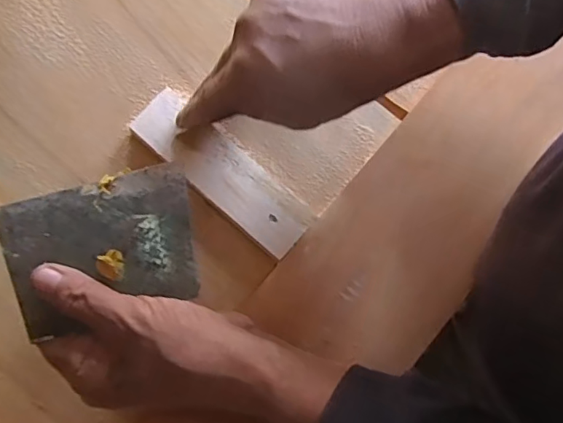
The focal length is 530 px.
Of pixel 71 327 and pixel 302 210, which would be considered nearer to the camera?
pixel 71 327

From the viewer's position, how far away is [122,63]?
1.359ft

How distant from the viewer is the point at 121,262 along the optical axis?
0.327 meters

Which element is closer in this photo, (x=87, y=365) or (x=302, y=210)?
(x=87, y=365)

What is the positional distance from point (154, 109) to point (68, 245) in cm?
12.3

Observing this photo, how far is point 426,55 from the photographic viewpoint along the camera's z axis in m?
0.295

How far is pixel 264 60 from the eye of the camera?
0.289 metres

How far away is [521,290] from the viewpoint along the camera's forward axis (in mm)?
338

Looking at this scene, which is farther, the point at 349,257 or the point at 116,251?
the point at 349,257

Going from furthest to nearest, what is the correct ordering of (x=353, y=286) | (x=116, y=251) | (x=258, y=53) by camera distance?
(x=353, y=286) → (x=116, y=251) → (x=258, y=53)

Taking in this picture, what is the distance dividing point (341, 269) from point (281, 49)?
0.545ft

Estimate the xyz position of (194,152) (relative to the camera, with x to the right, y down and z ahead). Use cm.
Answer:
(-6.5, -4.3, 38.8)

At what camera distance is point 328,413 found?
0.303 metres

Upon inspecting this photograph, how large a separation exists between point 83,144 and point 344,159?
0.654ft

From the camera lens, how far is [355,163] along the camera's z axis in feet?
1.340

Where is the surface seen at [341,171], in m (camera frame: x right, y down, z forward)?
(0.046, -0.031, 0.407)

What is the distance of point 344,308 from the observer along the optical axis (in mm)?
376

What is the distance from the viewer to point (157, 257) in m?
0.329

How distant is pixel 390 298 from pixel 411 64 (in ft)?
0.544

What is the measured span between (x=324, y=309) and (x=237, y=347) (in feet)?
0.294

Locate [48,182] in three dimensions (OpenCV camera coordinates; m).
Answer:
(-0.174, -0.021, 0.389)

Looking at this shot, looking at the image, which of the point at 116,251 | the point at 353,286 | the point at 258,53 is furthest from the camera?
the point at 353,286

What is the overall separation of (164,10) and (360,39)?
209 millimetres
